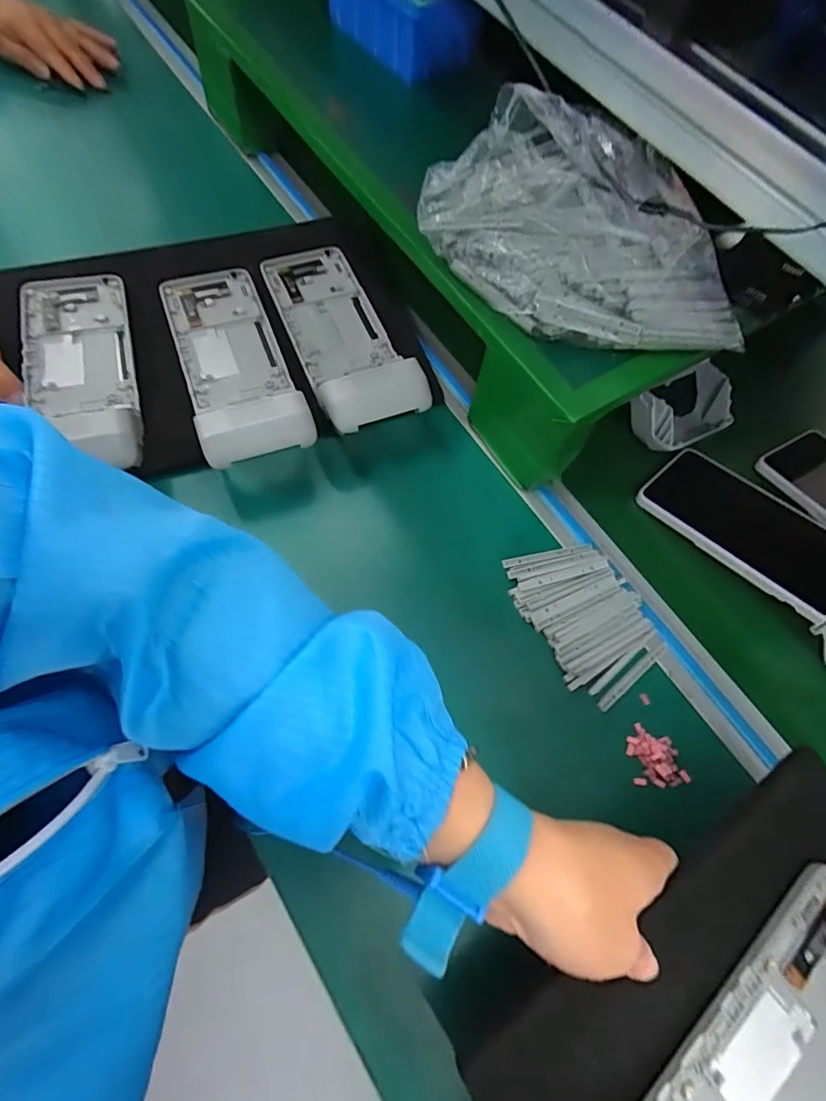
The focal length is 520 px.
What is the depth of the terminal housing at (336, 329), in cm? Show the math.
Opposite edges: (310, 250), (386, 419)
Real span ≈ 15.6 cm
Span in the image = √((386 - 310)² + (419 - 250)²) = 185 px
Depth = focal length × real span / span in the image = 520 × 15.6 / 185 = 43.8 cm
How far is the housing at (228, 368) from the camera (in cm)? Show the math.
Opposite edges: (214, 272), (262, 455)
Real span ≈ 15.0 cm
Span in the image = √((262 - 214)² + (455 - 272)²) = 189 px
Depth = focal length × real span / span in the image = 520 × 15.0 / 189 = 41.3 cm
